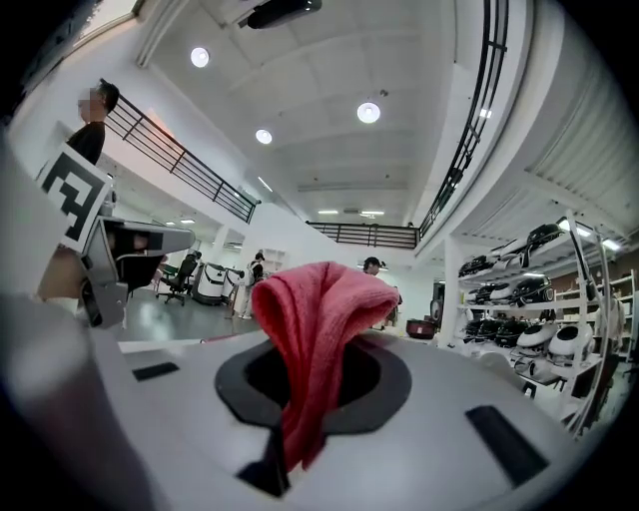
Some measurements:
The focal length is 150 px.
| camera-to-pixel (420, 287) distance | 5.03 m |
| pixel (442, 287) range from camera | 6.04 m |
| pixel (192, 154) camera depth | 3.06 m |
